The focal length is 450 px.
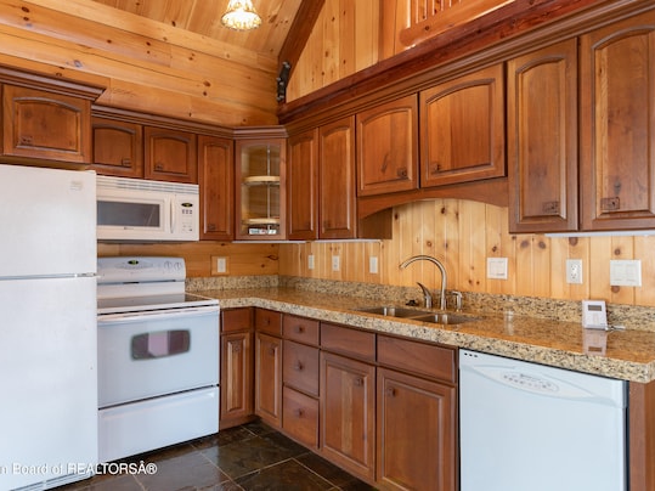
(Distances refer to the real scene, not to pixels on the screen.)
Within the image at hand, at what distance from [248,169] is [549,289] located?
2.22m

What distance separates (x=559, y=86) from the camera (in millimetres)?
1849

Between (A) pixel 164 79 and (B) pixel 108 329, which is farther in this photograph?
(A) pixel 164 79

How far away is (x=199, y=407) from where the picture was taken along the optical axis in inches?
113

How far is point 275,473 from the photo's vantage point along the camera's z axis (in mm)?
2485

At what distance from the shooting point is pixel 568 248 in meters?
2.12

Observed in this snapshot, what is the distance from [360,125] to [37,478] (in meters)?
2.55

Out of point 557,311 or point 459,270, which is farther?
point 459,270

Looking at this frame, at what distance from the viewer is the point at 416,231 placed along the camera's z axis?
2.78 meters

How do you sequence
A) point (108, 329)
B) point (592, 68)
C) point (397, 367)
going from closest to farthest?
point (592, 68) → point (397, 367) → point (108, 329)

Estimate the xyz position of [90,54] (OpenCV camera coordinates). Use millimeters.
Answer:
(-1625, -1312, 3051)

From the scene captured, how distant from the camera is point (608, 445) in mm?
1438

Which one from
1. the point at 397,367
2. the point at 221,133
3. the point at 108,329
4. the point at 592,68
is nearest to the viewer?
the point at 592,68

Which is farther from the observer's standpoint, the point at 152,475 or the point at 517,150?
the point at 152,475

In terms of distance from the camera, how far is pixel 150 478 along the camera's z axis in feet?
7.97

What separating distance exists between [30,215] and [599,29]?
262 centimetres

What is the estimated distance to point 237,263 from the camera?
3.69 meters

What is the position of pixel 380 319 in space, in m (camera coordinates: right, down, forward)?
(0.26, 0.35, 2.17)

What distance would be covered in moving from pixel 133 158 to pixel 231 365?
152 cm

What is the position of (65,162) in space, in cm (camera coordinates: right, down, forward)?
(-141, -45, 239)

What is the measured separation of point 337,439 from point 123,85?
2775 mm

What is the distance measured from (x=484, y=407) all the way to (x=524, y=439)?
0.17m

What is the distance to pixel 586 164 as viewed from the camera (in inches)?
70.1
